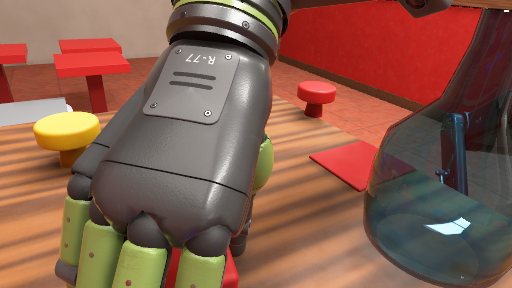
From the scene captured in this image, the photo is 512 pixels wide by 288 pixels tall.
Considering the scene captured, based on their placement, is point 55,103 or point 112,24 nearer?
point 55,103

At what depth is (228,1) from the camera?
146 mm

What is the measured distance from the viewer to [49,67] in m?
3.433

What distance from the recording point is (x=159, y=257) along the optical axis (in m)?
0.111

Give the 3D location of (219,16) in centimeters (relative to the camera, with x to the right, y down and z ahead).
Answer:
(-1.6, -5.8, 14.3)

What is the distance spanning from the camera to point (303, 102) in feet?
9.381

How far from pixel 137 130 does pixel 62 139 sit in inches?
7.99

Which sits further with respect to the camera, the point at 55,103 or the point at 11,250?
the point at 55,103

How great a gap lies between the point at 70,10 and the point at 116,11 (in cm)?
47.3

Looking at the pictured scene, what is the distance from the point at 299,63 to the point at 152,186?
4.034 m

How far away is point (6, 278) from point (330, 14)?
3.647 m

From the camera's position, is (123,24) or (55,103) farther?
(123,24)

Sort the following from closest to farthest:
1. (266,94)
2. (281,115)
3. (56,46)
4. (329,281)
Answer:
(266,94)
(329,281)
(281,115)
(56,46)

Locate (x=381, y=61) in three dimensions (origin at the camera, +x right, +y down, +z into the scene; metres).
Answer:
(1.178, -0.775, 2.976)

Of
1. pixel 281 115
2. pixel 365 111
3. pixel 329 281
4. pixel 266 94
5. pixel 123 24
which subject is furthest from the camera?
pixel 123 24

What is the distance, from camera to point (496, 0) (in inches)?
83.15

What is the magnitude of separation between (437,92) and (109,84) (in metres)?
2.914

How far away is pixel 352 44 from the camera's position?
3225 mm

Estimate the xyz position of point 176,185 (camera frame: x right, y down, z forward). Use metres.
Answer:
(-0.029, 0.015, 0.114)

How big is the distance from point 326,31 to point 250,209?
361.9 cm

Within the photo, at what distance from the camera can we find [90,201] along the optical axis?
0.431 ft

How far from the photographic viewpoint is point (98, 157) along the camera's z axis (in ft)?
0.434

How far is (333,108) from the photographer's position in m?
2.761
